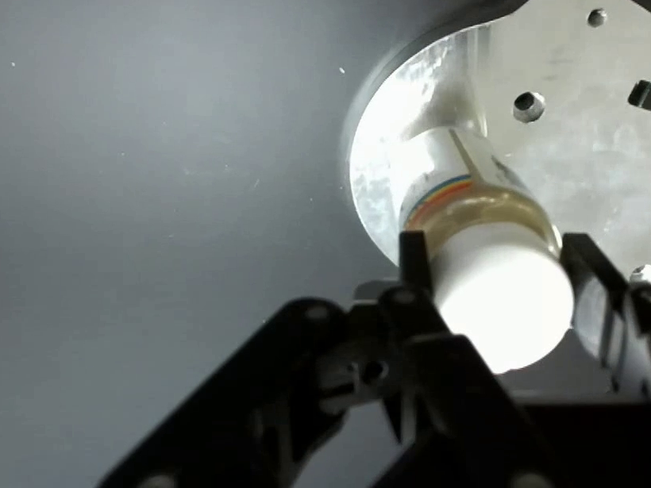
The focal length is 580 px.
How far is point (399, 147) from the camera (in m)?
0.266
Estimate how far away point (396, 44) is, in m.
0.265
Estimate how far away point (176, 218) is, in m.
0.307
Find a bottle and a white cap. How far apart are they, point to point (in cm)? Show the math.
Bottle: pixel (462, 197), depth ≈ 17.6 cm
White cap: pixel (504, 292), depth ≈ 15.2 cm
Offset in the image plane ≈ 2.6 cm
Depth offset = 17.6 − 15.2 = 2.4 cm
Total distance = √(offset in the image plane² + depth offset²) = √(2.6² + 2.4²) = 3.5 cm
